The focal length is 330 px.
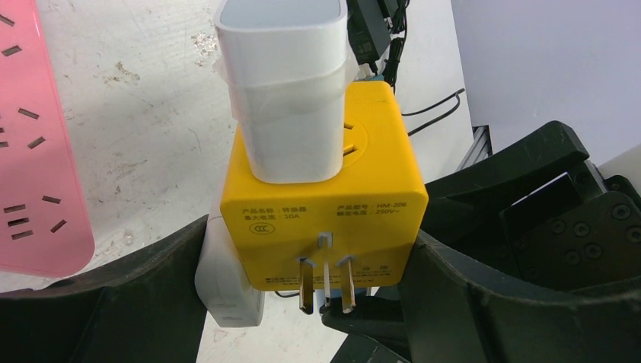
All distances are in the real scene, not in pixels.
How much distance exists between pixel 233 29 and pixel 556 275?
0.154 metres

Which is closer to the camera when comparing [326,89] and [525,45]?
[326,89]

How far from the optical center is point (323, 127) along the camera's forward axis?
0.079 m

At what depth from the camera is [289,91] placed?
71mm

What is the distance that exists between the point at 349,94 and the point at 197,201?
17.3 cm

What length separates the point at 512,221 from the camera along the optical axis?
0.166 m

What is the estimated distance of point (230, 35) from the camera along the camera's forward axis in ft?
0.207

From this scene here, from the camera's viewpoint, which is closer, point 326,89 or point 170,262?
point 326,89

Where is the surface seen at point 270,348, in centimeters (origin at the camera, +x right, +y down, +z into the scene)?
(-4.7, 15.9, 30.9)

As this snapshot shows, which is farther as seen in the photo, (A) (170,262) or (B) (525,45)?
(B) (525,45)

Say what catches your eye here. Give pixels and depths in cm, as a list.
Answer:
- yellow cube [324, 205]: 9.2 cm
- white plug [226, 284]: 10.9 cm
- pink power strip [36, 136]: 15.5 cm

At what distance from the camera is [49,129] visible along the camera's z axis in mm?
159

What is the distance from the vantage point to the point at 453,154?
0.630 metres

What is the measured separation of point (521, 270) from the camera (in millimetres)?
151

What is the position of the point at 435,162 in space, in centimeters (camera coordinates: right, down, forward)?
(20.0, -3.3, 57.2)

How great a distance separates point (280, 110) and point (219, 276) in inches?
2.52

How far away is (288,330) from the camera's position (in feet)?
1.066

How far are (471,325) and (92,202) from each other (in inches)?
8.48
